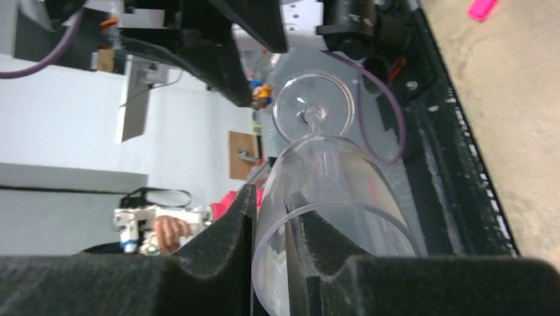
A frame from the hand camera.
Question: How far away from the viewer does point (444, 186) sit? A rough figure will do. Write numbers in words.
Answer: forty-seven centimetres

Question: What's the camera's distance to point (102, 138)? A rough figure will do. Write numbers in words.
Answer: two hundred fifty-three centimetres

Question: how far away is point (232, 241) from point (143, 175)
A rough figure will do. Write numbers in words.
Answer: two hundred sixty-four centimetres

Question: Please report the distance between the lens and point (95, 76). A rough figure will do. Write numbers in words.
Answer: two hundred seventy-one centimetres

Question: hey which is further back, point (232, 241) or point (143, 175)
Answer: point (143, 175)

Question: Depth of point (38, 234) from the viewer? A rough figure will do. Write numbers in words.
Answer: two hundred thirty-nine centimetres

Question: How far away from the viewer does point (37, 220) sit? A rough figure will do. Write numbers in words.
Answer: two hundred forty-two centimetres

